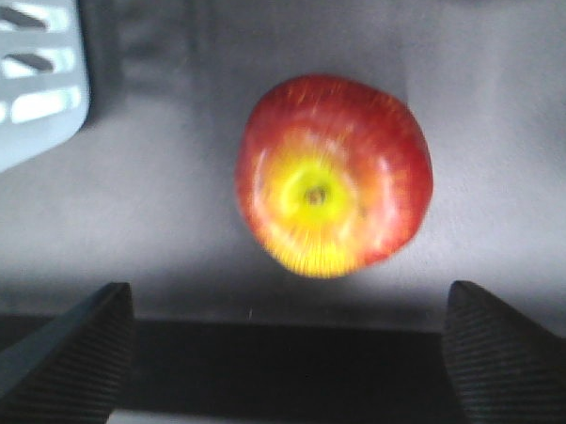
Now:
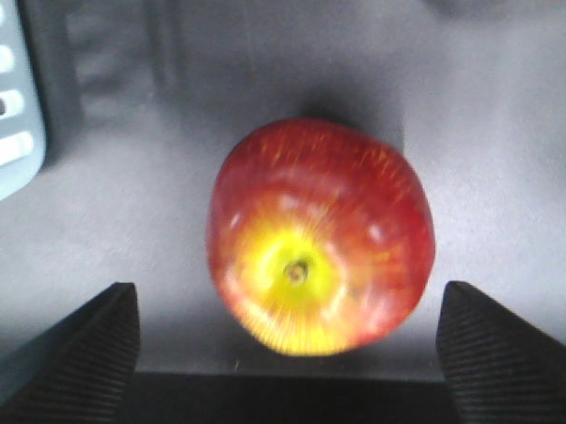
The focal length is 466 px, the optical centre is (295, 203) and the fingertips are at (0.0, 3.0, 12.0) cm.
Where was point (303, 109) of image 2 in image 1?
[320, 72]
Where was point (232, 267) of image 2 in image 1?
[260, 192]
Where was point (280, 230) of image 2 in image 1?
[303, 159]
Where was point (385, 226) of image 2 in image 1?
[391, 155]
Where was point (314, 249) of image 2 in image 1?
[330, 177]
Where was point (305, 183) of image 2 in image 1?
[324, 120]
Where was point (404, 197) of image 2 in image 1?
[408, 134]
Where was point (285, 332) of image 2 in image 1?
[303, 250]
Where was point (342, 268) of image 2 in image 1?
[354, 192]
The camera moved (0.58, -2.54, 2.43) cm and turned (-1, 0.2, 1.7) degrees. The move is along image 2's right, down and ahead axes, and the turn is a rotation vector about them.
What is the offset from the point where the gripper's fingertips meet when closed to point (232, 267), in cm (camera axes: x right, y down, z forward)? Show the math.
Same point in image 1: (260, 192)
Lens distortion: small
Without the rotation = (260, 192) rotated by (1, -0.2, -1.7) degrees = (258, 185)
Disparity in y = 185 - 267 = -82 px
Pixels from centre = 185 - 203 = -18 px
Depth = (focal length * move down - pixels from centre * move ahead) / disparity = (466 * (-2.54) - (-18) * 2.43) / (-82) = (-1183.64 - (-43.74)) / (-82) = -1139.9 / (-82) = 13.9 cm
Right of the camera = (x - centre x) * depth / focal length = (232 - 295) * 13.9 / 466 = -1.9 cm
Down from the camera = (y - centre y) * depth / focal length = (267 - 203) * 13.9 / 466 = 1.9 cm
From the fingertips = (right, down, depth) - fingertips = (-1.9, 1.9, 13.9) - (0.0, 3.0, 12.0) = (-1.9, -1.1, 1.9) cm
Between the fingers? no
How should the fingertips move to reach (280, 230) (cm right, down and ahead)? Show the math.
Same point in image 1: (303, 159)
Lens distortion: small
Without the rotation = (303, 159) rotated by (1, -0.2, -1.7) degrees = (300, 151)
Disparity in y = 151 - 230 = -79 px
Pixels from centre = 151 - 203 = -52 px
Depth = (focal length * move down - pixels from centre * move ahead) / disparity = (466 * (-2.54) - (-52) * 2.43) / (-79) = (-1183.64 - (-126.36)) / (-79) = -1057.28 / (-79) = 13.4 cm
Right of the camera = (x - centre x) * depth / focal length = (280 - 295) * 13.4 / 466 = -0.4 cm
Down from the camera = (y - centre y) * depth / focal length = (230 - 203) * 13.4 / 466 = 0.8 cm
From the fingertips = (right, down, depth) - fingertips = (-0.4, 0.8, 13.4) - (0.0, 3.0, 12.0) = (-0.4, -2.2, 1.4) cm
Between the fingers? no
